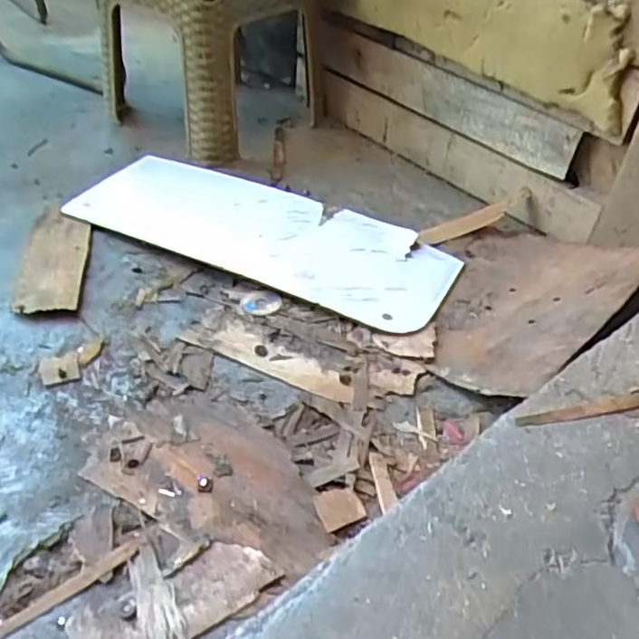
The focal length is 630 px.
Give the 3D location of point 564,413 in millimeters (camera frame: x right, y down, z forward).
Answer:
(222, 85, 574)

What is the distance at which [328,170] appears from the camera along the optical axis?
1.085 metres

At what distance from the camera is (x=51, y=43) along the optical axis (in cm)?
134.8

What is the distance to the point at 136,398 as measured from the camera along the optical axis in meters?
0.710

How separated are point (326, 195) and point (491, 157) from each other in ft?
0.891

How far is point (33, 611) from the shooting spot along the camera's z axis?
1.794 ft

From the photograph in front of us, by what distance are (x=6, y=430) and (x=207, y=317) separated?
26.2 cm

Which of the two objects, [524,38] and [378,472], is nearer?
[378,472]

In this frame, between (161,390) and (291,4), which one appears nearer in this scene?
(161,390)

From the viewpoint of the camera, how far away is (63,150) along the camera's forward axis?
106.4 cm

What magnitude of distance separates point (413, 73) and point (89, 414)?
29.35 inches

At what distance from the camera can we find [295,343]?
30.78 inches

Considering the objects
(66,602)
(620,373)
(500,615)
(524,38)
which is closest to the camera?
(500,615)

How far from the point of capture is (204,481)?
63.2 cm

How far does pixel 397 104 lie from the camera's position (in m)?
1.103

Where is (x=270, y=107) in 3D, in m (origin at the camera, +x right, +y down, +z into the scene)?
(-0.093, -0.400, 1.194)

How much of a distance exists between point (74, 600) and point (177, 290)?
40.9cm

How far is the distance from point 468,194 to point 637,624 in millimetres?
755

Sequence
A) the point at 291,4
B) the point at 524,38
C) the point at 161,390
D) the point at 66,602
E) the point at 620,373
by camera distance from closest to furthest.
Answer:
the point at 66,602 → the point at 620,373 → the point at 161,390 → the point at 524,38 → the point at 291,4

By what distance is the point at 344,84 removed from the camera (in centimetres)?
114.1

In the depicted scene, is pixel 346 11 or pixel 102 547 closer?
pixel 102 547

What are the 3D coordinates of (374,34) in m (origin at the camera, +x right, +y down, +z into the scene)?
(0.090, -0.468, 1.041)

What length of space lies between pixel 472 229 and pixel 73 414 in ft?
2.081
